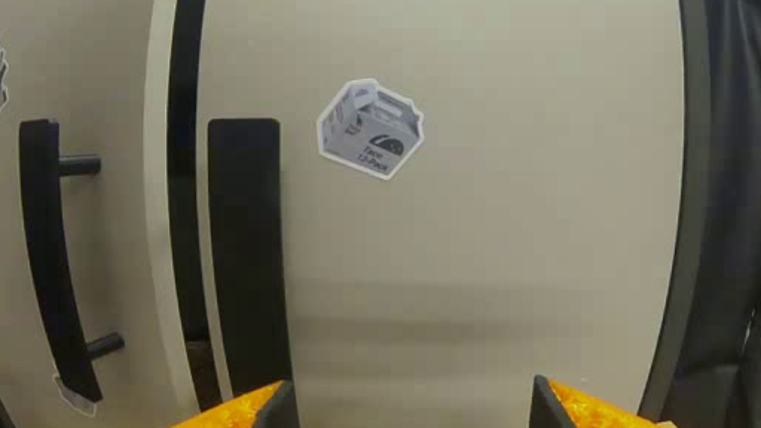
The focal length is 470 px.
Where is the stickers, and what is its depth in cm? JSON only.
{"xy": [370, 128], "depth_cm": 20.2}
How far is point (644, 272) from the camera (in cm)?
22.5
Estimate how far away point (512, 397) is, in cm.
22.6
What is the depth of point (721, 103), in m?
0.838
